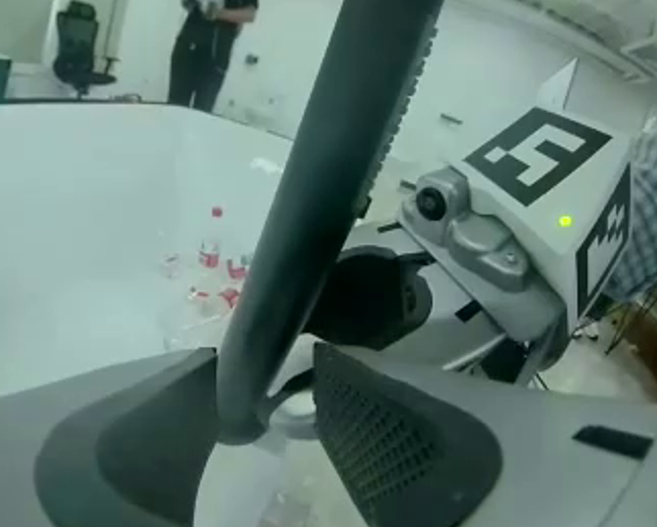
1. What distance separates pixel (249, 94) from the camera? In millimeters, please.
I'd estimate 3550 millimeters.
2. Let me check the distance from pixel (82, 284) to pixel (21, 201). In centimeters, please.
Estimated: 29.4 centimeters.
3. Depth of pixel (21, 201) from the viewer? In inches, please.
Its depth is about 18.2 inches.
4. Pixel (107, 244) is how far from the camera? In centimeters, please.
Roughly 74.8 centimeters.
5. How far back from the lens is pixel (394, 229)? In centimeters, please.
About 17.4 centimeters.
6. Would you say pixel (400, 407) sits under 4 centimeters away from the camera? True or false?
false
